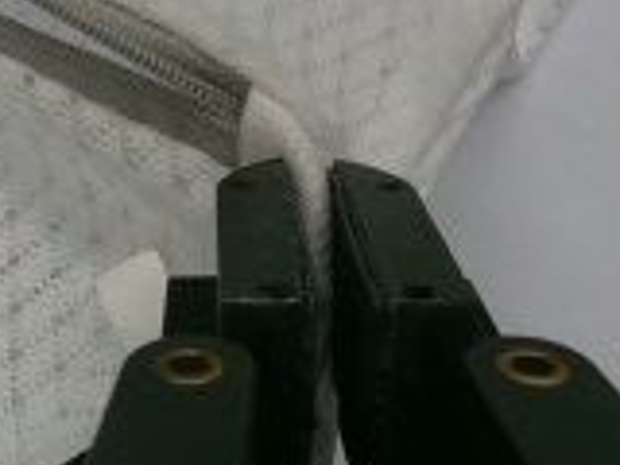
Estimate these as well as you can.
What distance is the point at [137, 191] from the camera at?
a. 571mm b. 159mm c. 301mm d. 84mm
b
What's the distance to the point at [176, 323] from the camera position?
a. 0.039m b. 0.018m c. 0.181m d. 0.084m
d
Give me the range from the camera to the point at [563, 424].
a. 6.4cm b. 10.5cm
a
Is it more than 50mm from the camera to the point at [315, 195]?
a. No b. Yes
b
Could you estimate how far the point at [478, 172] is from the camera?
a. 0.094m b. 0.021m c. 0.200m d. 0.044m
c
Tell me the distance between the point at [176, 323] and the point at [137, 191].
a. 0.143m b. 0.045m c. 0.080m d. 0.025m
c
